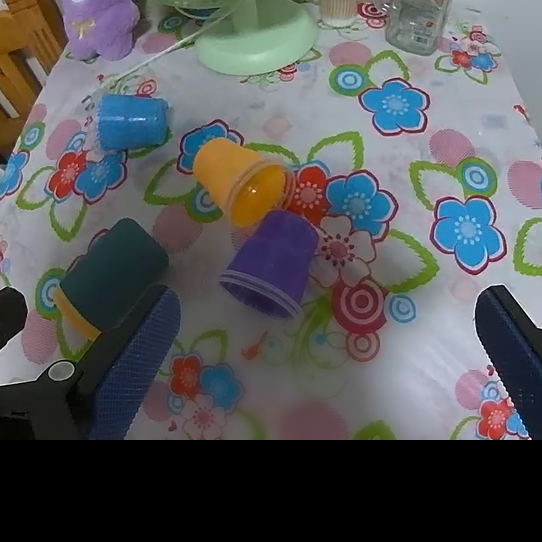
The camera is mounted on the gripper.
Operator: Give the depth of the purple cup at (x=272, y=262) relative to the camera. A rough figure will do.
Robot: about 11 inches
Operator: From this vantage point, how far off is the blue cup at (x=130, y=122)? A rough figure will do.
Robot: about 16 inches
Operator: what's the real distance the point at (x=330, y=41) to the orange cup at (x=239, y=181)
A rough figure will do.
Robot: about 12 inches
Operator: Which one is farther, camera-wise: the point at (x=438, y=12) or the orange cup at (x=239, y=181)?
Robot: the point at (x=438, y=12)
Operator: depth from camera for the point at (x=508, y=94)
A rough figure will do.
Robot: about 16 inches
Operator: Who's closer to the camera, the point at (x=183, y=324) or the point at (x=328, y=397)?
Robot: the point at (x=328, y=397)
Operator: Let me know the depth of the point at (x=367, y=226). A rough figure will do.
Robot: about 14 inches
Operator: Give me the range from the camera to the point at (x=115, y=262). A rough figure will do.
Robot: about 13 inches
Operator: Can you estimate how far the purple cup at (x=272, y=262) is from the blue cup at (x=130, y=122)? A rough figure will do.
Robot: about 9 inches
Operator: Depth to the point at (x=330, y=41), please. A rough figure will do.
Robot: about 19 inches
